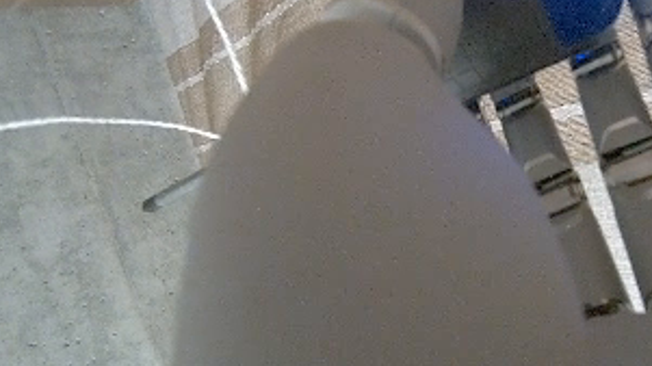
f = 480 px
pixel (94,306) depth: 94.0 centimeters
depth to pixel (239,50): 78.6 centimeters
pixel (128,5) vs pixel (222,24) nearer: pixel (222,24)
depth at pixel (150,345): 97.7 centimeters
depth at pixel (100,230): 96.3 centimeters
viewer distance to pixel (83,133): 97.7 centimeters
